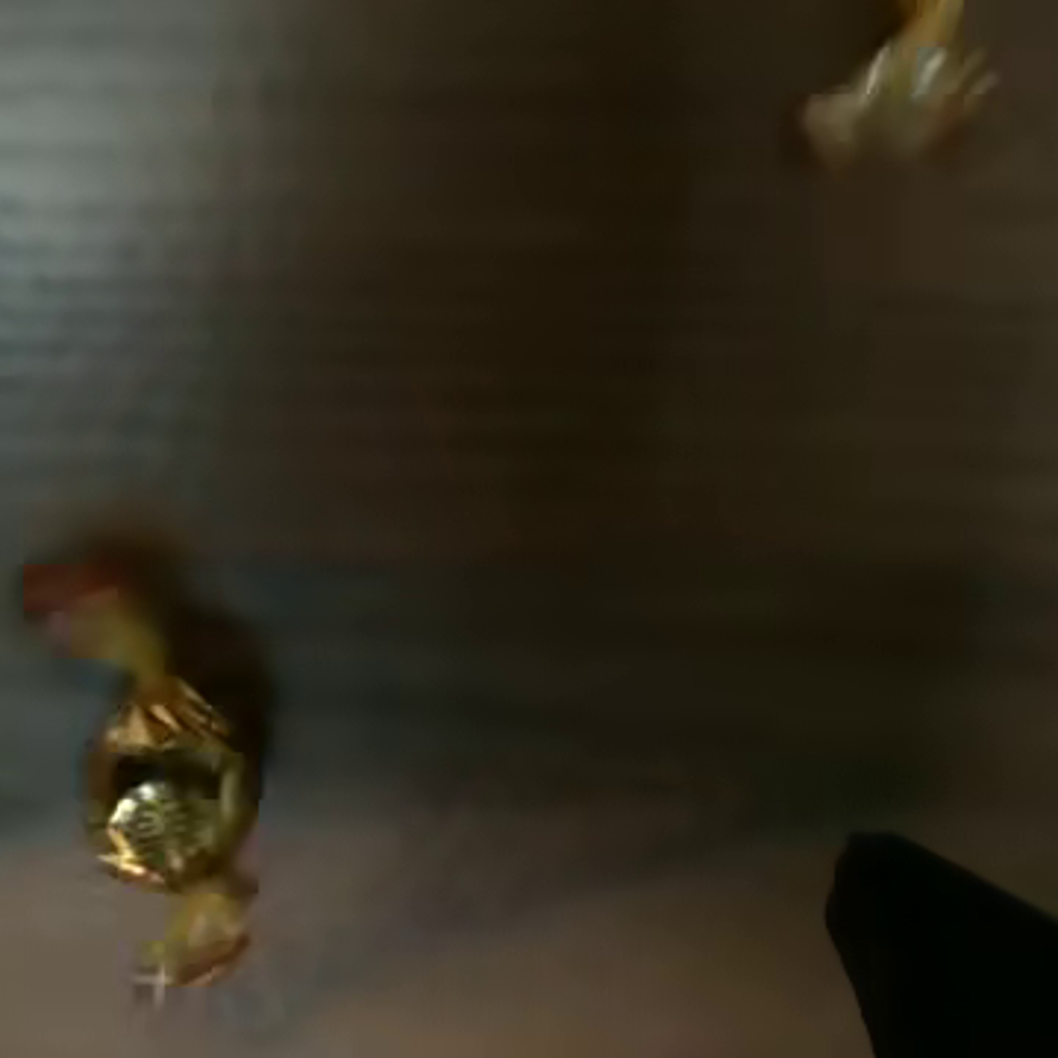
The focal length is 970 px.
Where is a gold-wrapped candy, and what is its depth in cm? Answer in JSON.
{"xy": [891, 113], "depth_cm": 10.1}
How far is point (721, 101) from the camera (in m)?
0.100
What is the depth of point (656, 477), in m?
0.113
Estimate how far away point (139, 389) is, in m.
0.107
